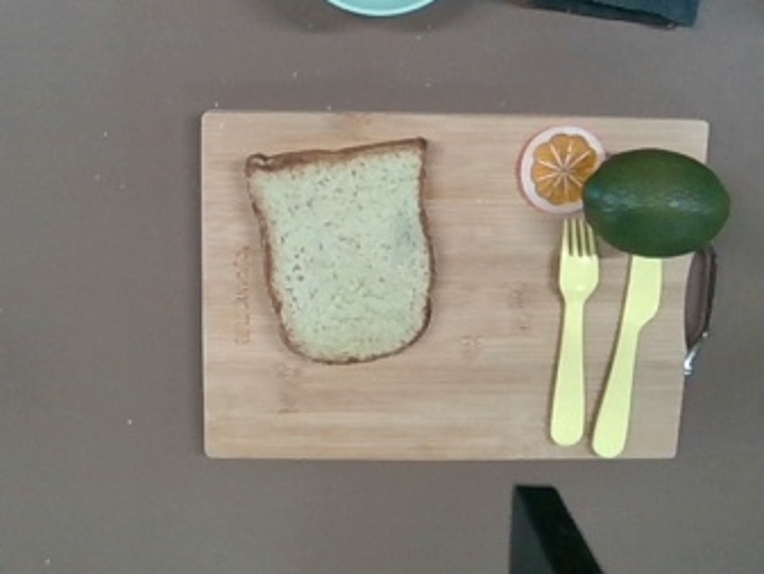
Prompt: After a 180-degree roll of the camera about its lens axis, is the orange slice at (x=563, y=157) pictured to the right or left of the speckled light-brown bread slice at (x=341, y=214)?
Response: Left

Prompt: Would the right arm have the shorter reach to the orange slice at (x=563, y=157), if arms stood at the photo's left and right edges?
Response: Yes

